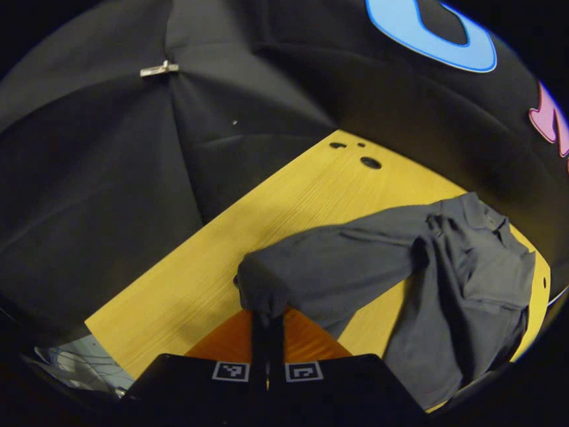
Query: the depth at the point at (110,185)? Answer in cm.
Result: 38.2 centimeters
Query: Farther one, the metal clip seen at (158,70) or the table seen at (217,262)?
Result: The metal clip
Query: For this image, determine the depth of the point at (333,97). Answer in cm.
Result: 46.2 centimeters
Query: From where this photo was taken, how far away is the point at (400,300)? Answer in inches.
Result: 8.3 inches
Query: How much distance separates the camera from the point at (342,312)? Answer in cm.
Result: 19.8 centimeters
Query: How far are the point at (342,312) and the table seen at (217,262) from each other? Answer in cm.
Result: 15.6 centimeters
